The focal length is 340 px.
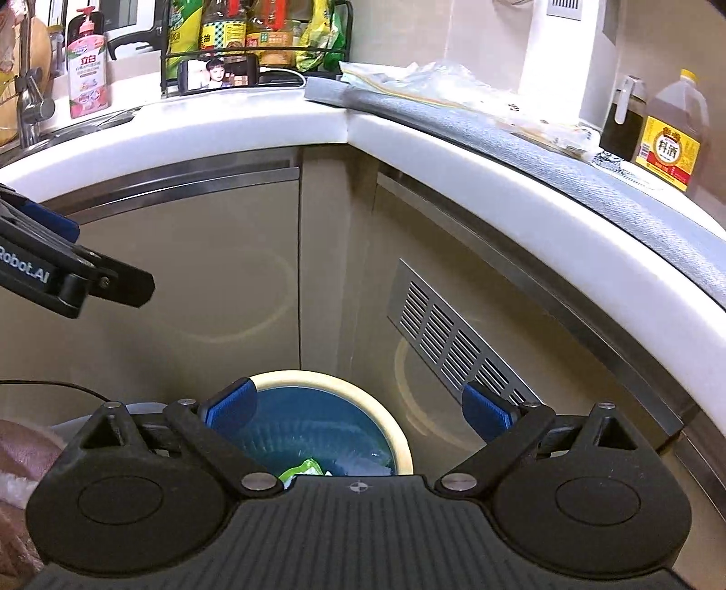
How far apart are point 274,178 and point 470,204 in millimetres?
217

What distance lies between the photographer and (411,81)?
0.295 metres

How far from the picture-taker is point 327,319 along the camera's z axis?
523 millimetres

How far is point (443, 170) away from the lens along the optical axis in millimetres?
237

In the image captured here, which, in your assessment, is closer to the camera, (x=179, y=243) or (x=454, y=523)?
(x=454, y=523)

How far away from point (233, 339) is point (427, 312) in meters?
0.271

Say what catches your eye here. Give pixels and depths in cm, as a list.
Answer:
- vent grille (454, 345): 31.0 cm
- white L-shaped counter (454, 150): 22.4 cm
- grey mat (561, 171): 17.6 cm

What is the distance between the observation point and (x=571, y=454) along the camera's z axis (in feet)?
0.190

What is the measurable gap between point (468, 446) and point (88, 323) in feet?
1.502

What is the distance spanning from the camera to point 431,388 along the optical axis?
1.197 feet

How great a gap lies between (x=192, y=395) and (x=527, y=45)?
910mm

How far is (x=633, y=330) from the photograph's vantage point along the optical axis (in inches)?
5.40

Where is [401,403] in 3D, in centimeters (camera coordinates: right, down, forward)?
(5.6, 13.4, 43.9)

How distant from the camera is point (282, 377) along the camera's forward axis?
1.550ft

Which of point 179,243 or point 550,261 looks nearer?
point 550,261

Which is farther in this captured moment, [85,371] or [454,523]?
[85,371]

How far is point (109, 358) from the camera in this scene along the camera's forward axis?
0.353m

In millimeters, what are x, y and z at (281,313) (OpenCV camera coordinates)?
(-110, 13, 466)
